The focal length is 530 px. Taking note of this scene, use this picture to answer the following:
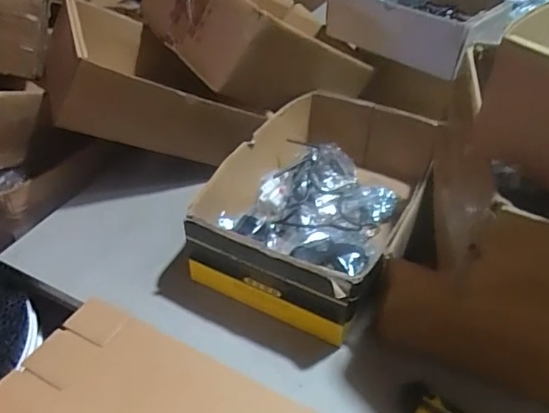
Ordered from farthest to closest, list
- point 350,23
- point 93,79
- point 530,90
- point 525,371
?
point 350,23 → point 93,79 → point 525,371 → point 530,90

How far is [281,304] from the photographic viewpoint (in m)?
0.599

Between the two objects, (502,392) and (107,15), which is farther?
(107,15)

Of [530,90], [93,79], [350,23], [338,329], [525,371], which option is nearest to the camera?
[530,90]

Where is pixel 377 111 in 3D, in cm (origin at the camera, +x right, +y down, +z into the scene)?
(15.4, -14.1, 78.5)

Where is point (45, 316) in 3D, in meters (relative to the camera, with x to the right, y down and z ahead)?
(-0.304, 0.146, 0.700)

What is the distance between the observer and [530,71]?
413mm

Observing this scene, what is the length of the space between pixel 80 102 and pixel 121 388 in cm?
35.5

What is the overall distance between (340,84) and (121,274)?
428 millimetres

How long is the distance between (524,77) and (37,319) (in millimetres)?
633

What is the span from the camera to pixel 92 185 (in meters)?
0.776

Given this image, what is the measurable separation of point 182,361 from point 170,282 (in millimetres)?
114

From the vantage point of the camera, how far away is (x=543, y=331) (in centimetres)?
47.7

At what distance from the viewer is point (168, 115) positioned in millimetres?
713

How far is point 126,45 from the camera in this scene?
848mm

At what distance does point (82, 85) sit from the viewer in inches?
25.72

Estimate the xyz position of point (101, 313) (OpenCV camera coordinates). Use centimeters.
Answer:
(-20.4, 12.6, 62.3)

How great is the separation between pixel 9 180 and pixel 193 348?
409mm

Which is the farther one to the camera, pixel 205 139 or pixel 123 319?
pixel 205 139

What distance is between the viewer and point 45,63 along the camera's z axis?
76.8 cm

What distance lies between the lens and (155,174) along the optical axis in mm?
786

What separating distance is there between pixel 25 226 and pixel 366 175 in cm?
50.7

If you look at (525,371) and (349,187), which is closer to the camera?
(525,371)
